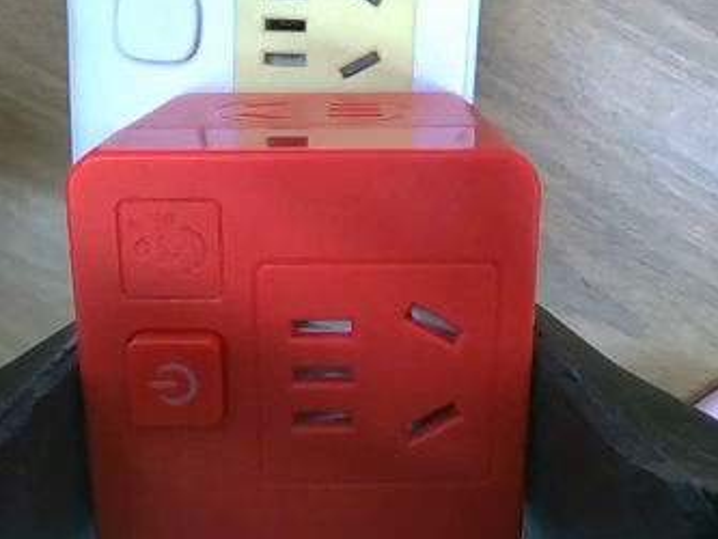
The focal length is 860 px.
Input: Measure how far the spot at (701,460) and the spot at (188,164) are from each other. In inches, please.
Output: I'd say 2.5in.
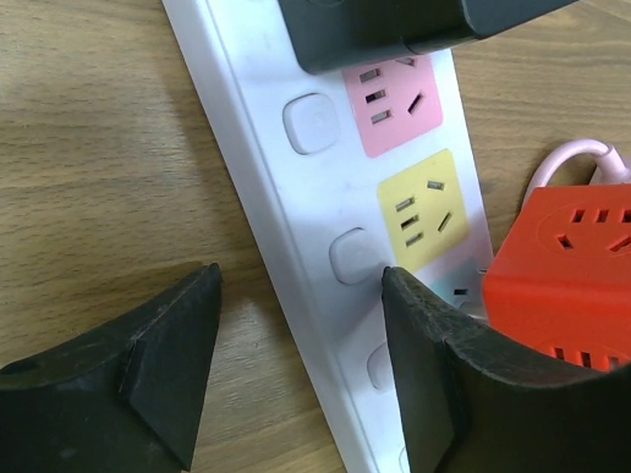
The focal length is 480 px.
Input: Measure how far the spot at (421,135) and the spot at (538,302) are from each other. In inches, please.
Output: I'd say 2.4in.
